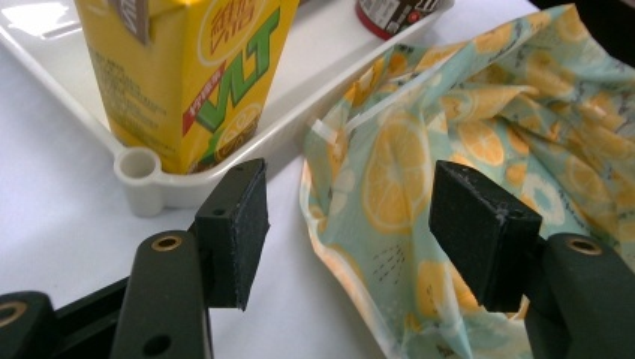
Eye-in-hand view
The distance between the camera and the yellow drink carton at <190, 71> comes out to 97 millimetres.
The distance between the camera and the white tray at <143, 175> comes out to 135 millimetres.
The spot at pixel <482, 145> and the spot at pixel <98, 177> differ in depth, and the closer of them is the spot at pixel <98, 177>.
